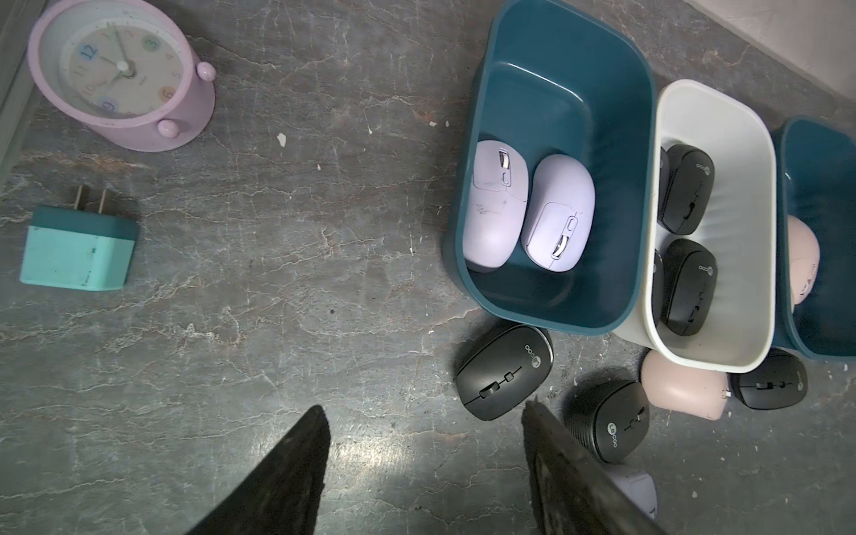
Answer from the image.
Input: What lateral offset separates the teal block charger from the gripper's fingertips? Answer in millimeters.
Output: Left by 212 mm
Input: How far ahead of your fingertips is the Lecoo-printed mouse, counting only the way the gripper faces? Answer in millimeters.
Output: 116 mm
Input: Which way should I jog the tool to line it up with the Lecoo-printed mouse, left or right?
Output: Right
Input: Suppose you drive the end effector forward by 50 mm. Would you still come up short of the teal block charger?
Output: Yes
